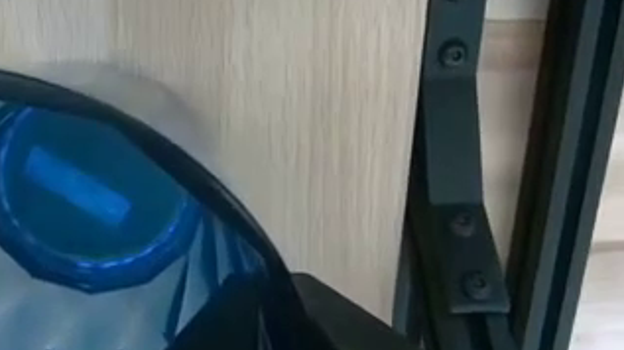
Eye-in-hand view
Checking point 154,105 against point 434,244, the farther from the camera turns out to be point 434,244.
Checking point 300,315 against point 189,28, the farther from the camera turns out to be point 189,28.
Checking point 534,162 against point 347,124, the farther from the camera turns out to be point 534,162.
